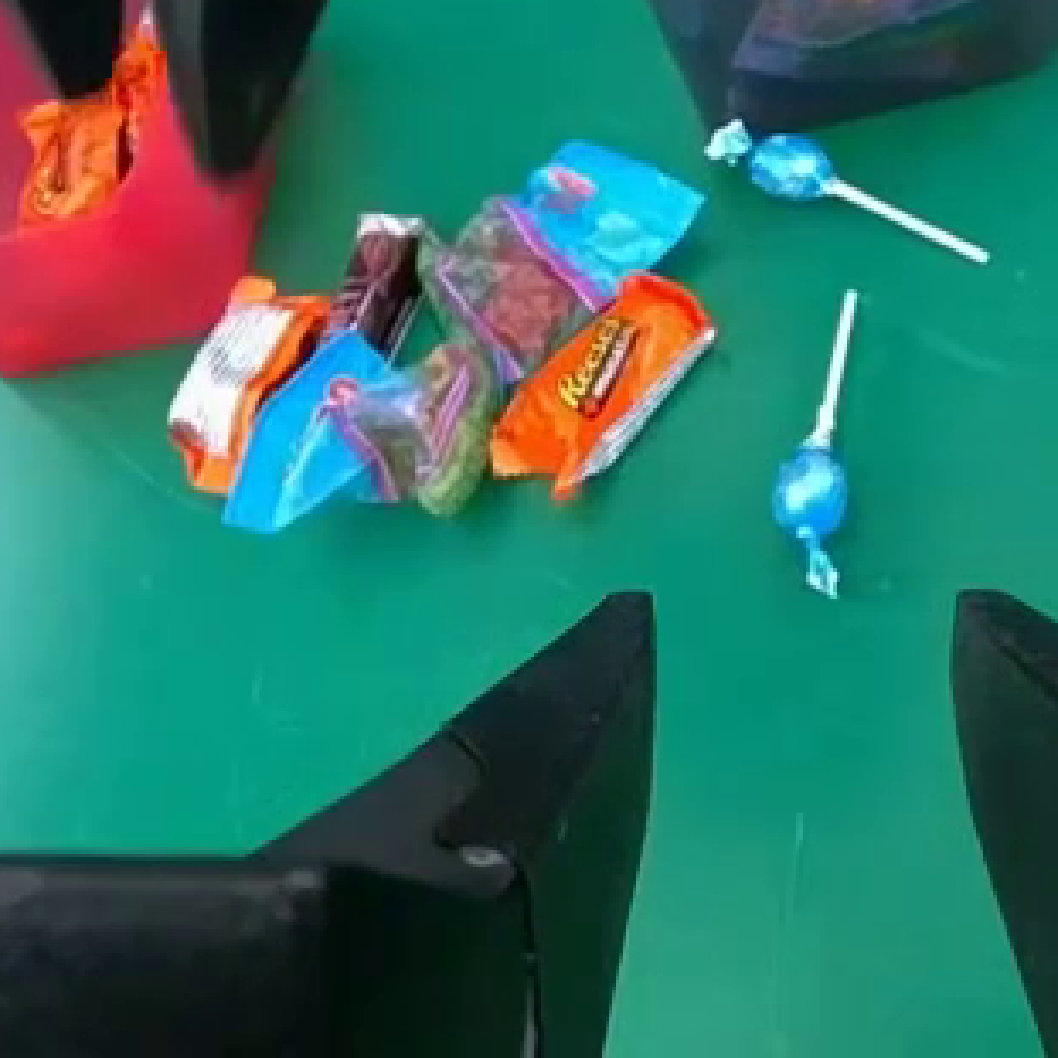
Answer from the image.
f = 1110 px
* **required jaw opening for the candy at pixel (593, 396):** 3.3cm.
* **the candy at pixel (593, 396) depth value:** 30.7cm.
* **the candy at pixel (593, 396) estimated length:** 7.1cm.
